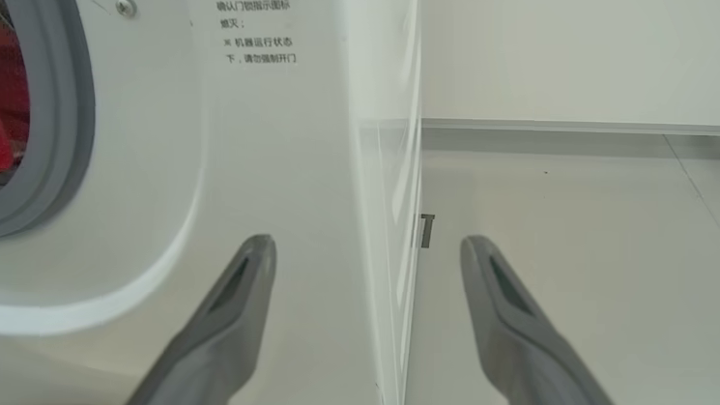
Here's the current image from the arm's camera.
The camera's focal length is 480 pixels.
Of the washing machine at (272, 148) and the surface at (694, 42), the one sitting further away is the surface at (694, 42).
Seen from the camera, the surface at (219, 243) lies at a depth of 0.255 meters.
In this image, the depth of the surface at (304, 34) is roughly 0.185 meters.
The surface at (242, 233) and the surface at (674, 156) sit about 0.887 meters from each other.
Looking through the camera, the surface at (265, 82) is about 0.198 meters away.
